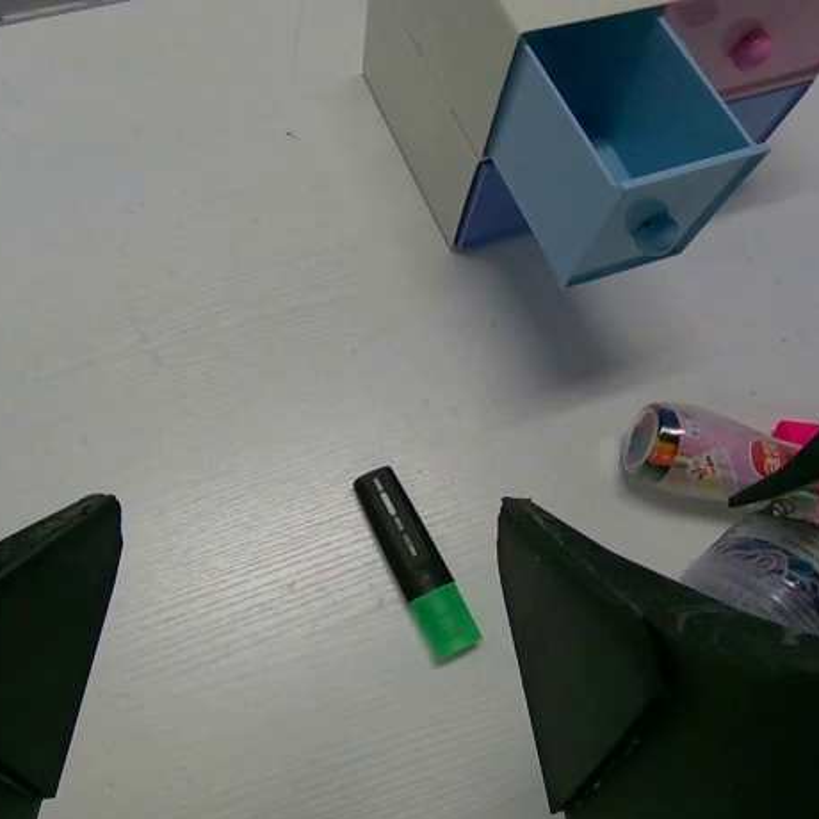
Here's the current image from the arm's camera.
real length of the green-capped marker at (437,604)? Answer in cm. Approx. 10.3 cm.
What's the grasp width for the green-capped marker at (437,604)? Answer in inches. Approx. 1.0 in.
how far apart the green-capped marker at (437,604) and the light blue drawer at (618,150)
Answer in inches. Approx. 10.5 in.
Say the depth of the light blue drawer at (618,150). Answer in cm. Approx. 38.2 cm.
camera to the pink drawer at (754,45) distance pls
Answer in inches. Approx. 14.4 in.
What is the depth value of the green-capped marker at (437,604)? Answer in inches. Approx. 14.1 in.
